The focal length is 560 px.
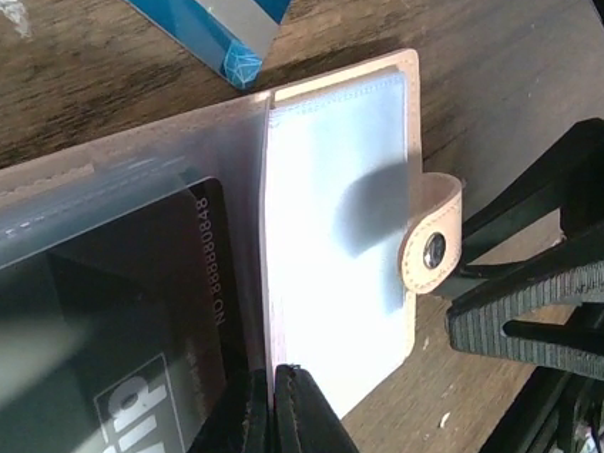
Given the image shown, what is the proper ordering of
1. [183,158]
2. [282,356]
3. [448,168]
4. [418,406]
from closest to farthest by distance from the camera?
1. [183,158]
2. [282,356]
3. [448,168]
4. [418,406]

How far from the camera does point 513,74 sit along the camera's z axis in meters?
0.218

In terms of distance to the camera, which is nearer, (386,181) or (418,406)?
(386,181)

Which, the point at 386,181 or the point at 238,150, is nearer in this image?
the point at 238,150

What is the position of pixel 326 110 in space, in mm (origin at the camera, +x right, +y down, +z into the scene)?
(6, -27, 129)

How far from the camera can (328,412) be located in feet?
0.249

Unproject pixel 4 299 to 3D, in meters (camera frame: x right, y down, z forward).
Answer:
(-0.042, 0.010, 0.076)

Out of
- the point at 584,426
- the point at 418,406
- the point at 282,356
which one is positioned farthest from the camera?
the point at 584,426

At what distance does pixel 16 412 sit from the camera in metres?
0.081

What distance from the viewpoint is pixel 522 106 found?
23.1 centimetres

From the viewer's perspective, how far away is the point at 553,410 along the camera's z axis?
1.230 feet

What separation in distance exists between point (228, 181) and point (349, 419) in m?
0.109

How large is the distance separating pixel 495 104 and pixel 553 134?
0.071m

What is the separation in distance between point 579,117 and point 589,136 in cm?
11.5

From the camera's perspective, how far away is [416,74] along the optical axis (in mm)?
156

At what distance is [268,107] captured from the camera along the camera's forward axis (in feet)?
0.388

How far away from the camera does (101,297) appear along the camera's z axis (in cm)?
8.8

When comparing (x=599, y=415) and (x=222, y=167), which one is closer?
(x=222, y=167)

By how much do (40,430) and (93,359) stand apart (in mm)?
13

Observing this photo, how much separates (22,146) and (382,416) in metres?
0.159

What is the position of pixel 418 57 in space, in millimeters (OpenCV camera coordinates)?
(34, -50, 166)

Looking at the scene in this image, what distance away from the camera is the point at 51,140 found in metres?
0.089

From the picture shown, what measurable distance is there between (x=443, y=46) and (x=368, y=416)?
124 mm
